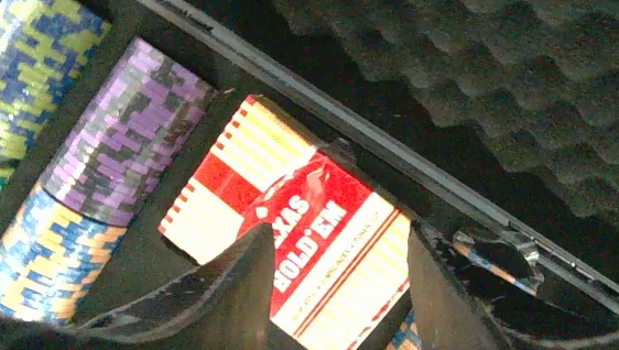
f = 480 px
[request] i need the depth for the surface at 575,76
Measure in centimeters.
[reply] Maybe 12.5 cm.
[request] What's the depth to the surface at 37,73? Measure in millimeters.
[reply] Roughly 188 mm.
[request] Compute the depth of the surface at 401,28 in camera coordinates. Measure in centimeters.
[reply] About 15.7 cm from the camera.
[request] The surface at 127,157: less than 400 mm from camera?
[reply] yes
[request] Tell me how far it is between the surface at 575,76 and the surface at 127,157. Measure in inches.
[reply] I'd say 6.1 in.
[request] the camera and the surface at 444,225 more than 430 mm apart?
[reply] no
